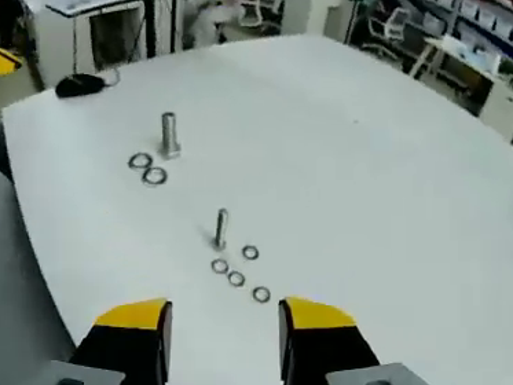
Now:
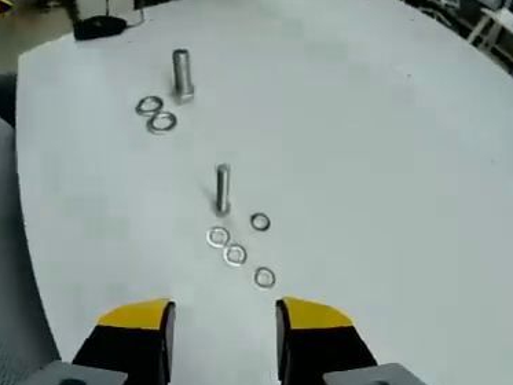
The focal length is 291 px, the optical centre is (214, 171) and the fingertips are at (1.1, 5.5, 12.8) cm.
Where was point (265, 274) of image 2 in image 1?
[261, 291]
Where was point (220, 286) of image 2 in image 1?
[223, 305]
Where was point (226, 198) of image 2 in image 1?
[223, 236]
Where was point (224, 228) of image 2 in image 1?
[223, 260]
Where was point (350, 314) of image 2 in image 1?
[351, 315]
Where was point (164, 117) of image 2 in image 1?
[156, 172]
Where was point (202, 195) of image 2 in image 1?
[200, 235]
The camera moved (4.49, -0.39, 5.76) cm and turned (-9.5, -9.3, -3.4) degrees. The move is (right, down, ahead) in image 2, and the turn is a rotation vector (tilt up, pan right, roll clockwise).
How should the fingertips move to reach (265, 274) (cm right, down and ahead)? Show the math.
Same point in image 1: (261, 291)
Lens distortion: small
Without the rotation = (261, 291) rotated by (9.5, 9.3, 3.4) degrees = (302, 245)
Disparity in x = 302 − 265 = 37 px
Pixels from centre = 302 − 214 = 88 px
Depth = (focal length × move right − pixels from centre × move ahead) ÷ disparity = (291 × 4.49 − 88 × 5.76) ÷ 37 = (1306.59 − 506.88) ÷ 37 = 799.71 ÷ 37 = 21.6 cm
Right of the camera ≈ 4.0 cm
Down from the camera ≈ 8.1 cm
From the fingertips = (right, down, depth) − fingertips = (4.0, 8.1, 21.6) − (1.1, 5.5, 12.8) = (2.9, 2.6, 8.8) cm
Would the fingertips close on that exact spot? no
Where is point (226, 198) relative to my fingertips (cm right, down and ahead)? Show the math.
Same point in image 1: (223, 236)
Lens distortion: small
Without the rotation = (223, 236) rotated by (9.5, 9.3, 3.4) degrees = (268, 189)
Disparity in x = 268 − 226 = 42 px
Pixels from centre = 268 − 214 = 54 px
Depth = (focal length × move right − pixels from centre × move ahead) ÷ disparity = (291 × 4.49 − 54 × 5.76) ÷ 42 = (1306.59 − 311.04) ÷ 42 = 995.55 ÷ 42 = 23.7 cm
Right of the camera = (x − centre x) × depth ÷ focal length = (226 − 214) × 23.7 ÷ 291 = 1.0 cm
Down from the camera = (y − centre y) × depth ÷ focal length = (198 − 171) × 23.7 ÷ 291 = 2.2 cm
From the fingertips = (right, down, depth) − fingertips = (1.0, 2.2, 23.7) − (1.1, 5.5, 12.8) = (-0.1, -3.3, 10.9) cm
Would the fingertips close on that exact spot? no
